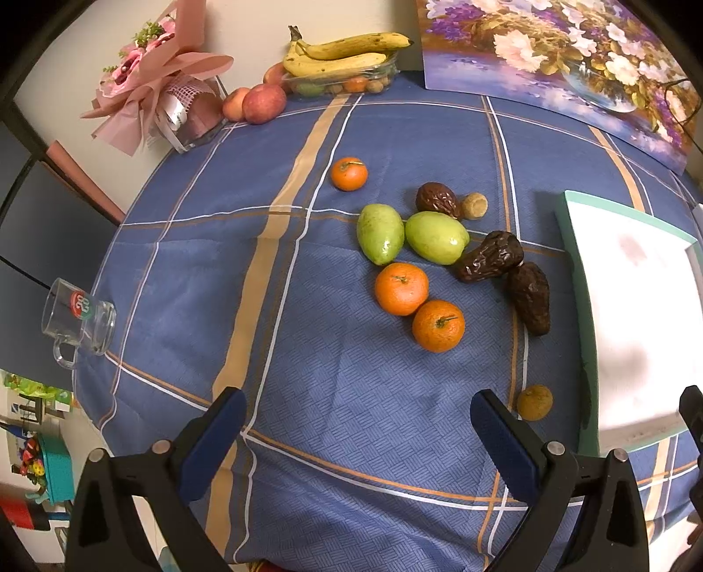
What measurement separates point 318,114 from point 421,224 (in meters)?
0.283

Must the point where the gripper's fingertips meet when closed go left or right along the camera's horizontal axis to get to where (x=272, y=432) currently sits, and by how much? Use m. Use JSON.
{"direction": "left", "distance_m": 0.064}

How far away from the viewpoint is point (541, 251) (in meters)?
0.194

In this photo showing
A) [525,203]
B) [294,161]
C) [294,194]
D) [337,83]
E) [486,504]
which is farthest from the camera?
[337,83]

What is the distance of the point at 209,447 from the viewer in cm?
7.0

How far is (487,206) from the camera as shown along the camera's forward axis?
204mm

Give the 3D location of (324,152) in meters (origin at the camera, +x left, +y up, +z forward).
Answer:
(0.036, 0.188, 0.282)

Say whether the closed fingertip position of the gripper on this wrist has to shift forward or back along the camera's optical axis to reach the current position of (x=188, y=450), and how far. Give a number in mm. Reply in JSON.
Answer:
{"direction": "back", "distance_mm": 70}

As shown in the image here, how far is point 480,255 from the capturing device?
6.93 inches

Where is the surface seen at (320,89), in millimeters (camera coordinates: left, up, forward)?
(57, 364, 336)

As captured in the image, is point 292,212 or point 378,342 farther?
point 292,212

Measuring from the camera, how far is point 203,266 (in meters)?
0.258

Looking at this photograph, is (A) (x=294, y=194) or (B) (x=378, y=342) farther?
(A) (x=294, y=194)

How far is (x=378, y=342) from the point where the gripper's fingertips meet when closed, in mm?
69

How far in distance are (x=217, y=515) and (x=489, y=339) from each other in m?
0.276

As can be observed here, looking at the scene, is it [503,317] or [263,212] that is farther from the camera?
[263,212]

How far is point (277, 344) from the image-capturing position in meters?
0.211

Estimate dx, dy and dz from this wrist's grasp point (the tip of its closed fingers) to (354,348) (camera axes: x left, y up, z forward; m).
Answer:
(0.000, 0.006, 0.068)

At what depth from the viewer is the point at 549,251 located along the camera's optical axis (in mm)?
192

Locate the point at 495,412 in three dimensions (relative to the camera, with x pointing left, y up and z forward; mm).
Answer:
(-49, -36, 81)

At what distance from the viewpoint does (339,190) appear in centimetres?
25.4

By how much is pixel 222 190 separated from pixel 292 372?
0.261m

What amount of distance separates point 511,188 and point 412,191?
4.13 inches

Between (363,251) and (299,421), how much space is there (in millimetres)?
139

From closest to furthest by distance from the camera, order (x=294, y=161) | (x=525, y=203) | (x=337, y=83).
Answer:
(x=525, y=203), (x=294, y=161), (x=337, y=83)

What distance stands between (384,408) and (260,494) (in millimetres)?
124

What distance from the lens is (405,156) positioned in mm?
255
